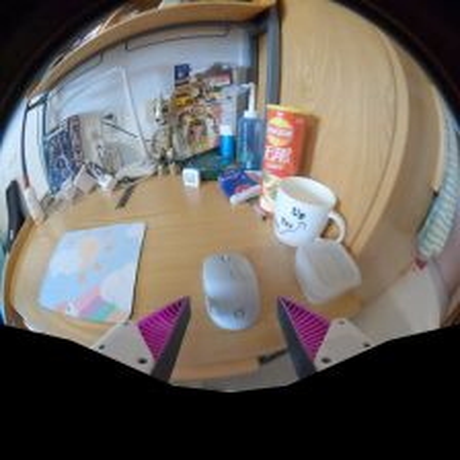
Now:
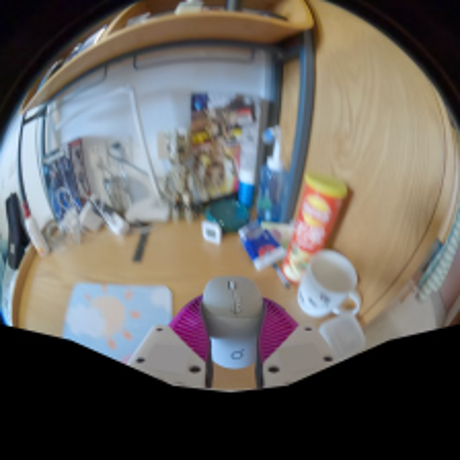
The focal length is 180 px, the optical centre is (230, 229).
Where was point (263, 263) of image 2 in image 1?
[239, 198]
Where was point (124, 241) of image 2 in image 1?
[111, 194]
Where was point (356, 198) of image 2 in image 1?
[321, 123]
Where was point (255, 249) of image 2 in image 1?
[232, 187]
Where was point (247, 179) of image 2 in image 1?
[227, 132]
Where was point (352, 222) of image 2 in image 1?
[322, 147]
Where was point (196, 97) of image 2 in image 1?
[178, 68]
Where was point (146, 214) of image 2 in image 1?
[134, 172]
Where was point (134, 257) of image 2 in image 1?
[118, 205]
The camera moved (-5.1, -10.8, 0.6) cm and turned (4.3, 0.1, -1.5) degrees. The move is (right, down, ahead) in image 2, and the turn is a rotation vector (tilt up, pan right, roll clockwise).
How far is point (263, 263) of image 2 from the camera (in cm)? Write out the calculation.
Same point in image 1: (239, 198)
Lens distortion: small
With the camera's turn undone = (239, 198) rotated by (-4.3, -0.1, 1.5) degrees = (239, 212)
Shift in y = 212 - 263 = -51 px
Pixels from centre = 212 - 229 = -17 px
Depth = (focal length * move down - pixels from centre * move ahead) / shift = (180 * (-10.8) - (-17) * 0.6) / (-51) = (-1944 - (-10.2)) / (-51) = -1933.8 / (-51) = 37.9 cm
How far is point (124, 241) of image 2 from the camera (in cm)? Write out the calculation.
Same point in image 1: (111, 194)
Lens distortion: too large to triangulate
Depth: about 42.9 cm
